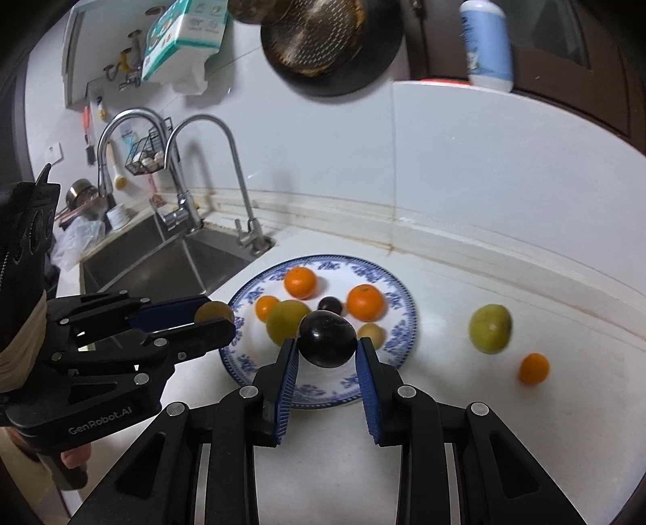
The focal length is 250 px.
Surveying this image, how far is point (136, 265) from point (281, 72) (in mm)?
540

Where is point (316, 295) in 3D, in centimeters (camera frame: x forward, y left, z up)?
(30.7, 1.2, -2.1)

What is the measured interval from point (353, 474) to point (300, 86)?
0.451m

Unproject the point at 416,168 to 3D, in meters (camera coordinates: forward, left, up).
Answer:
(0.293, -0.119, 0.145)

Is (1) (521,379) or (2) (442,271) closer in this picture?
(1) (521,379)

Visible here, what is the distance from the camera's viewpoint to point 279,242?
1.404 feet

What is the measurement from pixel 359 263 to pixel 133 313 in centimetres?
26.9

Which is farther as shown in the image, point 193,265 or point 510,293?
point 193,265

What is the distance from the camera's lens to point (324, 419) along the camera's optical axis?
18.7cm

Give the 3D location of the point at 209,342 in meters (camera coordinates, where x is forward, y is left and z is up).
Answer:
(0.131, 0.068, -0.038)

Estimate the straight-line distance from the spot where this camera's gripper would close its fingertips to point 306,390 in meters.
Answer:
0.095

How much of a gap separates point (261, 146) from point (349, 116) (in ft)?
0.654

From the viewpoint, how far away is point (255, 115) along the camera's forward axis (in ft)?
1.244

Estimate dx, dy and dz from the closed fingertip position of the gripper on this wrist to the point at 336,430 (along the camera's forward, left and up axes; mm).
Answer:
(49, -7, -88)

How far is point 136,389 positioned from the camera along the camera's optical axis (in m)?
0.070

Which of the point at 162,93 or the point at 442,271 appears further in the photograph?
the point at 162,93

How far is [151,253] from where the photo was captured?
0.526 meters

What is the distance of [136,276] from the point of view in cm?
45.4

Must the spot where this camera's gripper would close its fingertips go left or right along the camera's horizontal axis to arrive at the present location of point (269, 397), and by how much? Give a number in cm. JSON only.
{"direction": "left", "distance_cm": 2.0}

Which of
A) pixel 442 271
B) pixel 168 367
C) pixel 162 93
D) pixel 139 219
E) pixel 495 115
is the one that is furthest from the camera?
pixel 139 219

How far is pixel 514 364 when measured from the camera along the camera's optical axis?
19.2 centimetres

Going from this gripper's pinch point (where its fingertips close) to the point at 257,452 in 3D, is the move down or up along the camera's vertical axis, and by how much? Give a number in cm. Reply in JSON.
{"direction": "down", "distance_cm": 10.9}

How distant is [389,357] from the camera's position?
0.216m

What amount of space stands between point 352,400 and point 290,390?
0.114 m

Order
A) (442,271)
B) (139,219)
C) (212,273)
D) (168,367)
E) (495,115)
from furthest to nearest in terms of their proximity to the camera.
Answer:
(139,219) > (212,273) > (442,271) > (495,115) > (168,367)

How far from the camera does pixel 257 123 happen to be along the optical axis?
0.389 meters

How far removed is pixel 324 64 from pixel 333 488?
43.4 cm
